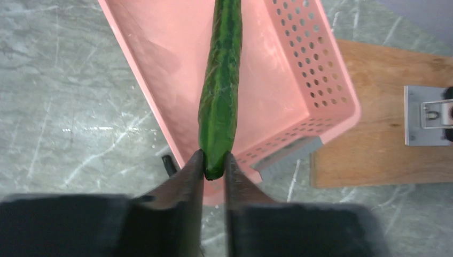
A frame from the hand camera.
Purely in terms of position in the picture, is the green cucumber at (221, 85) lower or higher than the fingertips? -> The green cucumber at (221, 85) is higher in the picture.
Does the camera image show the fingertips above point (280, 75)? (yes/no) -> No.
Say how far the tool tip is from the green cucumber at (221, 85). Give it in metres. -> It measures 0.047m.
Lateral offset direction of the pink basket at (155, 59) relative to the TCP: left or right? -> Hmm, left.
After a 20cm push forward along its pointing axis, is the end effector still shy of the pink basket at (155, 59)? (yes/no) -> No.
